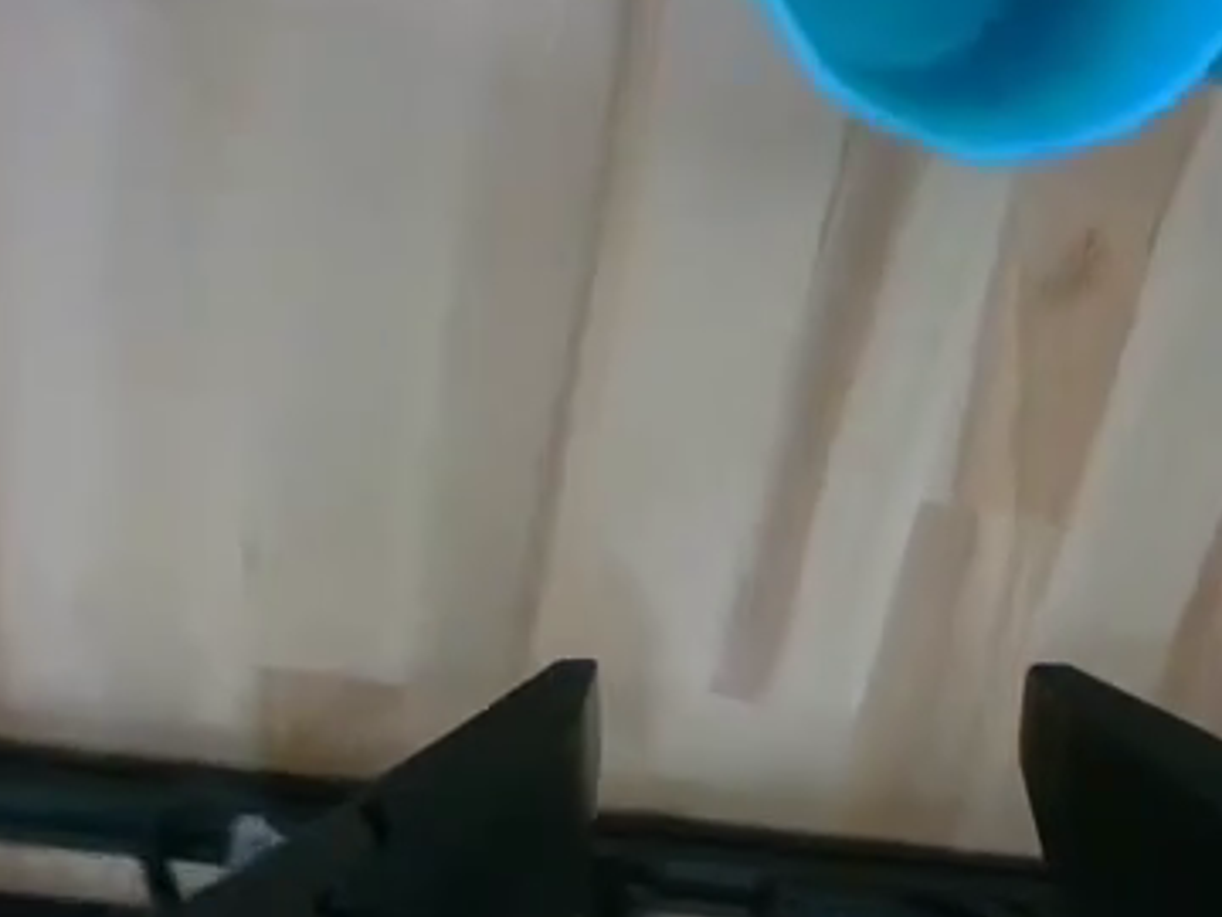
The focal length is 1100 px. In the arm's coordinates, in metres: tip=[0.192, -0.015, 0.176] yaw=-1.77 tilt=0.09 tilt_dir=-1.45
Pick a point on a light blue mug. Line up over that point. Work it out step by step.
Light blue mug: pixel (1003, 18)
Where the gripper would land: (695, 367)
Offset right in the image ≈ 0.068 m
Offset up in the image ≈ 0.081 m
Image right, in the arm's axes = (cos(yaw), sin(yaw)) = (cos(-1.77), sin(-1.77)) = (-0.198, -0.980)
Image up, in the arm's axes = (-sin(yaw), cos(yaw)) = (0.980, -0.198)
Move = offset right × image right + offset up × image up = 0.068 × (-0.198, -0.980) + 0.081 × (0.980, -0.198) = (0.066, -0.083) m
New position = tip + move = (0.192, -0.015) + (0.066, -0.083) = (0.258, -0.098) m
Length of the move = √(0.066² + (-0.083)²) = 0.106 m
Lined up to begin with (within 0.02 m)? 0.106 ≥ 0.02, so no
